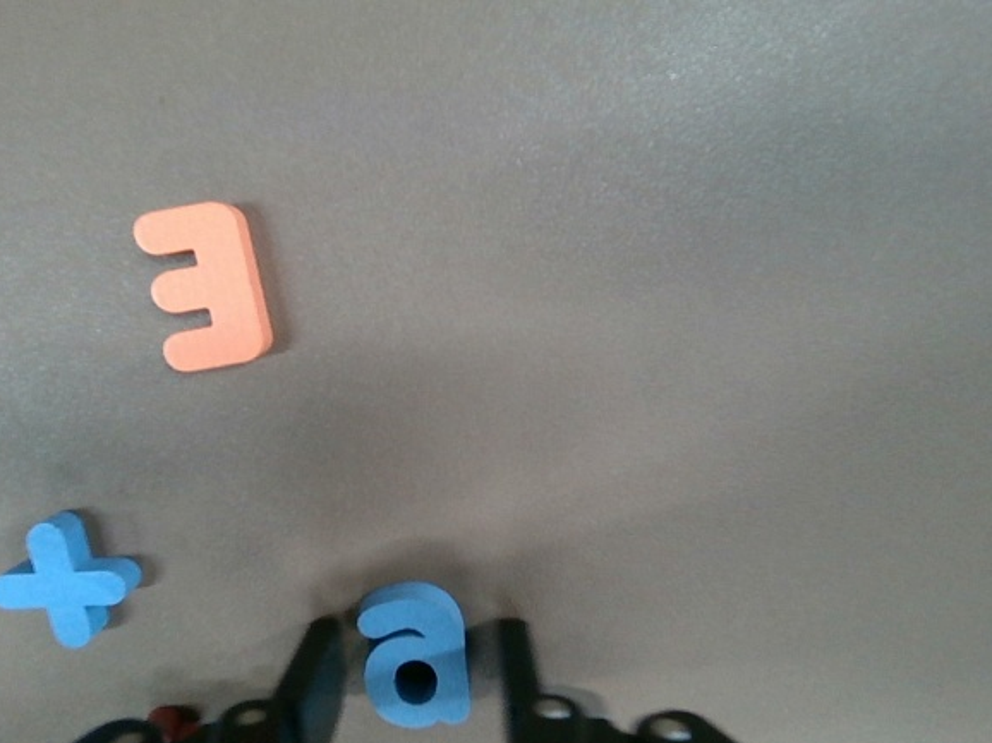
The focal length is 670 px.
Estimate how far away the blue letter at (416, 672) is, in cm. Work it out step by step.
True size ≈ 3.5 cm
Edge pixels: (405, 584), (424, 727)
Size in the image = √((424 − 405)² + (727 − 584)²) = 144 px
Distance from the camera = focal length × true size ÷ size in the image = 670 × 3.5 ÷ 144 = 16.3 cm
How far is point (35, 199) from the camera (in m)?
0.134
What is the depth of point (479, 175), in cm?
13.4
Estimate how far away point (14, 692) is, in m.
0.160
